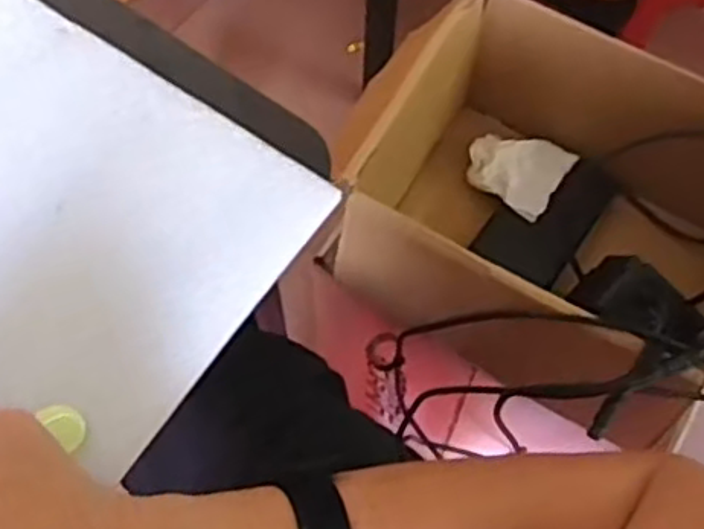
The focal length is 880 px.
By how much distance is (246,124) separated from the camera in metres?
0.42

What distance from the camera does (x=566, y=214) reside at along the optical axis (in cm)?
72.9

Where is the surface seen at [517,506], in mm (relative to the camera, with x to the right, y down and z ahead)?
(69, 102, 367)

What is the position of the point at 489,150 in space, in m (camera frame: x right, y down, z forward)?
(0.117, -0.097, 0.746)

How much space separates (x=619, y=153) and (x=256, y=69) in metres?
0.72

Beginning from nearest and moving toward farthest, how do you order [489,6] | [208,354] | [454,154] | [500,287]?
1. [208,354]
2. [500,287]
3. [489,6]
4. [454,154]

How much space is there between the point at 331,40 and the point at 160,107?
963mm

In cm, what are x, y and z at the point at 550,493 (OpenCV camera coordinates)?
(8.4, 9.7, 37.2)

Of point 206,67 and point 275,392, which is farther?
point 275,392

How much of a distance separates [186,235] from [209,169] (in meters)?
0.03

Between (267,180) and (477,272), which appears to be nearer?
(267,180)

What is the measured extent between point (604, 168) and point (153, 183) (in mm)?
478

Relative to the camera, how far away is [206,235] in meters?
0.40

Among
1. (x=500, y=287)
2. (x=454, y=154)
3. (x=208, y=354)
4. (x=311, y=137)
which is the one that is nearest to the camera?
(x=208, y=354)

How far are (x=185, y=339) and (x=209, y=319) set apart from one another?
0.045ft

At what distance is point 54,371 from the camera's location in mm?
375

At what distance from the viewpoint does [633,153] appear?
74.1 centimetres

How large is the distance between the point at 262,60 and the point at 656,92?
2.600 feet

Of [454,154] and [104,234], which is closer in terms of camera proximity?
[104,234]

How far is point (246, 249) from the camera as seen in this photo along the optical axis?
39.7cm

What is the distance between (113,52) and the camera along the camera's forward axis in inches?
17.20

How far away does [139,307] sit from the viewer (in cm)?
39.0

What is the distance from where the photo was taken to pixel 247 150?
1.361 ft
